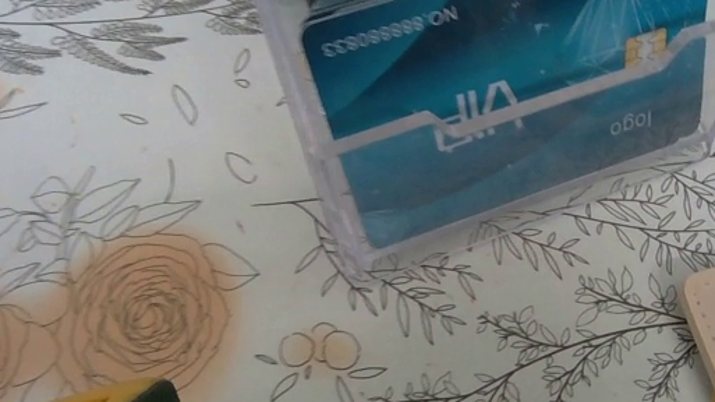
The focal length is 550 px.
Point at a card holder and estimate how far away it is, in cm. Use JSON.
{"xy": [498, 66], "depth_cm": 11.7}
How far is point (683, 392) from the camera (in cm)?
13.5
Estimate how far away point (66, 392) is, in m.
0.13
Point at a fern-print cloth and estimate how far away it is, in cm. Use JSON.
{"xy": [510, 385], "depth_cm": 13.4}
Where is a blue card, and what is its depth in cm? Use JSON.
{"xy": [460, 48], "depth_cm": 11.2}
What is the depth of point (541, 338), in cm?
13.7
